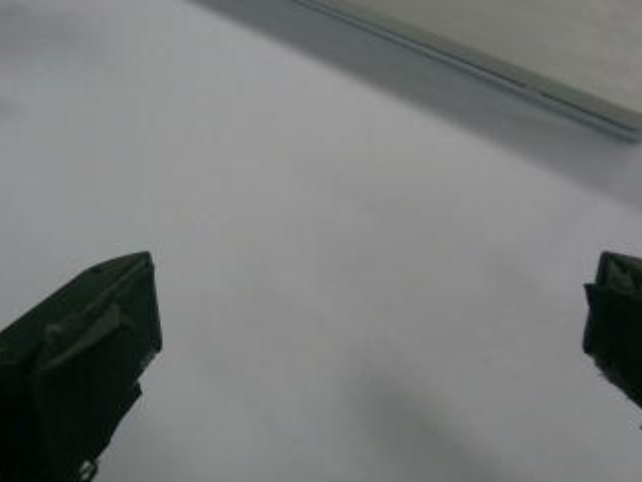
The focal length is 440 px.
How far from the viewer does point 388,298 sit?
176 mm

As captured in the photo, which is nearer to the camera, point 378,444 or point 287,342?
point 378,444

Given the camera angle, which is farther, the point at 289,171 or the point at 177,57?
the point at 177,57

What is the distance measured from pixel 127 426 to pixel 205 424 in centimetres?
2.8

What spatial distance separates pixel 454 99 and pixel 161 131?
16.4 centimetres

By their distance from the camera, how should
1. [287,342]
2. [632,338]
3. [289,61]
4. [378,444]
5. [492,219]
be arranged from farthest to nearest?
[289,61]
[492,219]
[287,342]
[378,444]
[632,338]

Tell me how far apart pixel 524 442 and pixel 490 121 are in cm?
16.1

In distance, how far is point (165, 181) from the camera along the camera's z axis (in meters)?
0.220

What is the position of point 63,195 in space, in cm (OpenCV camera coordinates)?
(-12.8, -2.2, 21.9)

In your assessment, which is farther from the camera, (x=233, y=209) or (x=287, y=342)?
(x=233, y=209)

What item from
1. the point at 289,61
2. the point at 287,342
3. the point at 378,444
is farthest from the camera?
the point at 289,61

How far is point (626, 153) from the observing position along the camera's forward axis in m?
0.212

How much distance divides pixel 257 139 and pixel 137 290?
168 millimetres

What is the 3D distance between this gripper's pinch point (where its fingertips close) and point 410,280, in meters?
0.073

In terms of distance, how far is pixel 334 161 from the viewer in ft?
0.727

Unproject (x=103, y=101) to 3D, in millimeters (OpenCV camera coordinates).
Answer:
(-129, -83, 261)

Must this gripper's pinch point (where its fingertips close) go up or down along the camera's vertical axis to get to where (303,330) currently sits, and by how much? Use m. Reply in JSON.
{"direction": "down", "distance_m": 0.028}

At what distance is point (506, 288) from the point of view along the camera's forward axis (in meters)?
0.175

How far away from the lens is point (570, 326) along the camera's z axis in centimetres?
16.4

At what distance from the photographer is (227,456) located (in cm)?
14.6

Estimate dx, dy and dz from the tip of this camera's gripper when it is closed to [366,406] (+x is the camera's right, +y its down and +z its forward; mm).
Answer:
(4, 52, 40)

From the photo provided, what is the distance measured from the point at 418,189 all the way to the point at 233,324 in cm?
10.5

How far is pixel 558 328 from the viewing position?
164 mm

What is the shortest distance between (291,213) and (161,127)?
99mm

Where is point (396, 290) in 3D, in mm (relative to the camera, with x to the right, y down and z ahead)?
(31, 20, 178)

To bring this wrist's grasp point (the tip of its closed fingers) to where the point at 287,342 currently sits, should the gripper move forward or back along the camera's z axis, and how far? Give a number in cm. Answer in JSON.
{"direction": "forward", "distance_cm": 5.6}

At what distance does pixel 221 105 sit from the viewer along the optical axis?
0.252 meters
